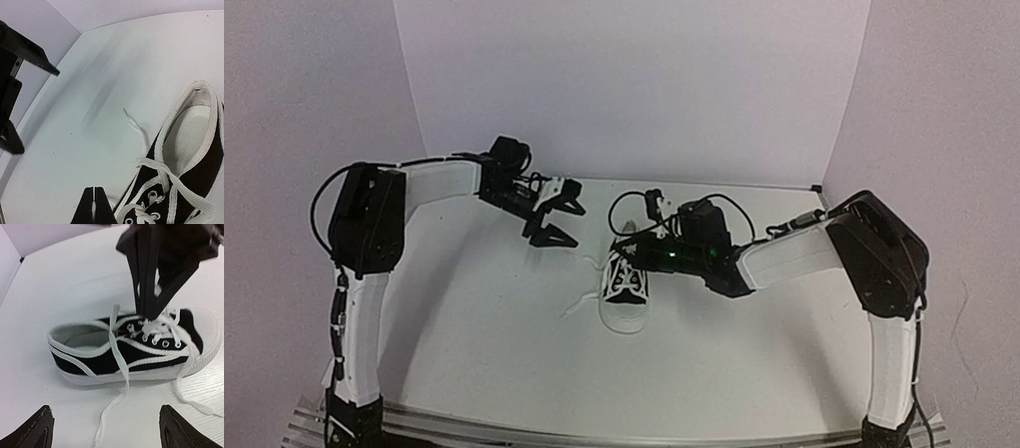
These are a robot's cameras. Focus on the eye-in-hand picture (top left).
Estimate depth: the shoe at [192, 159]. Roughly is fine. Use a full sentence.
In this image, the depth of the shoe at [192, 159] is roughly 0.10 m.
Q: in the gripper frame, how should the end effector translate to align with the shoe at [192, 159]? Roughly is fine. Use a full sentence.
The sideways and vertical offset from the gripper's axis to the shoe at [192, 159] is 0.07 m right and 0.01 m up.
